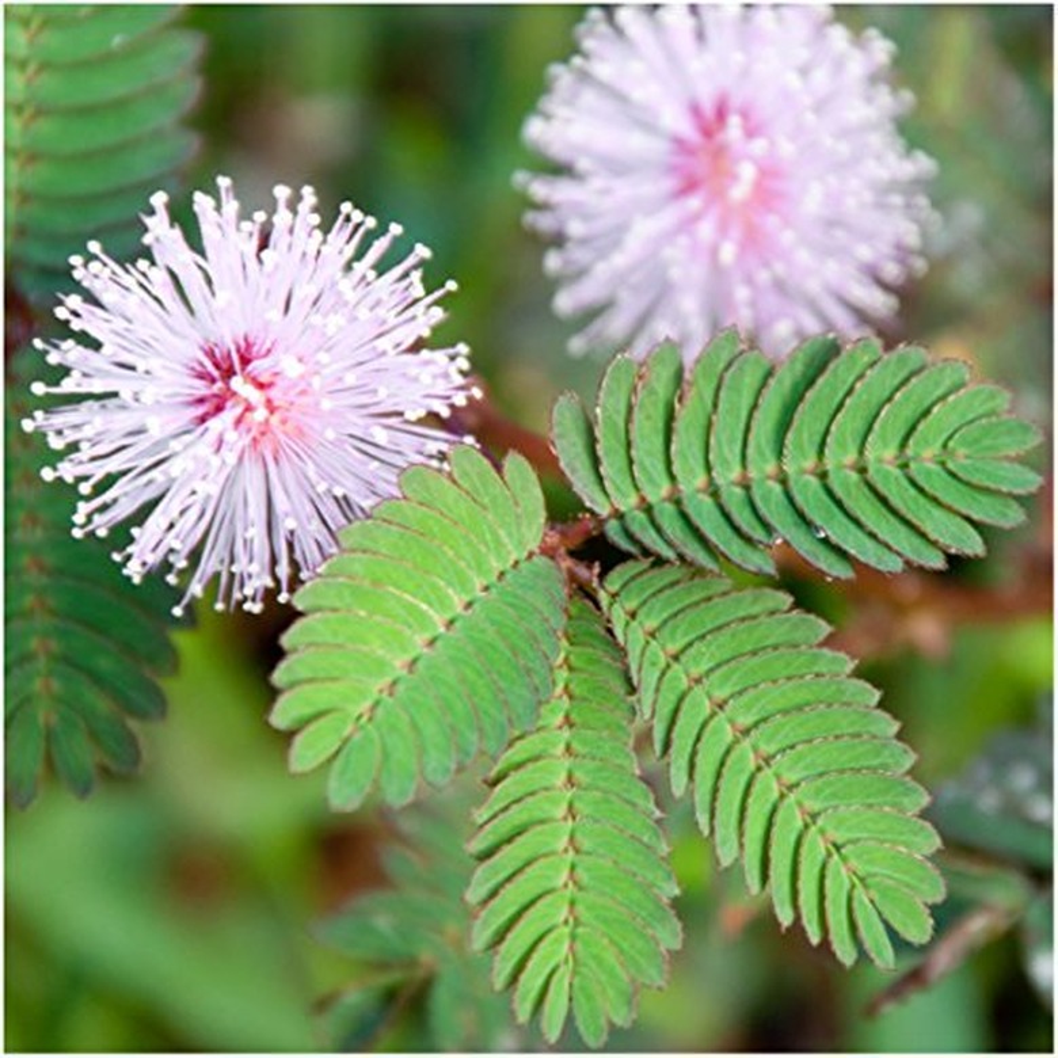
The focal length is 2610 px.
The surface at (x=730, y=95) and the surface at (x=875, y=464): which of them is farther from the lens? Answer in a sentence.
Of the surface at (x=730, y=95) and the surface at (x=875, y=464), the one sitting further away is the surface at (x=730, y=95).
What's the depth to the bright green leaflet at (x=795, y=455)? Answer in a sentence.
The depth of the bright green leaflet at (x=795, y=455) is 14.2 centimetres.
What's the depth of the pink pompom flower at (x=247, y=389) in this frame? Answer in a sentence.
From the lens, the pink pompom flower at (x=247, y=389) is about 14.0 centimetres away.
